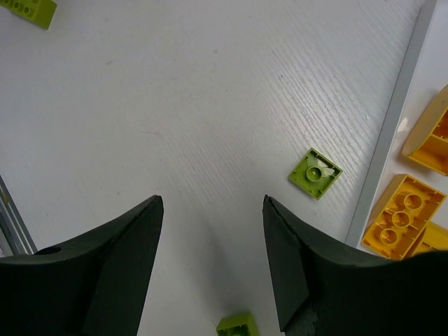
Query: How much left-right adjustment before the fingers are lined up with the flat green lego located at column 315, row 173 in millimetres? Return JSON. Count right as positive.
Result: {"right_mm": 83}
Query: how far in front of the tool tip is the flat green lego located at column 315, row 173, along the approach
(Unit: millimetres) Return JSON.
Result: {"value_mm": 64}
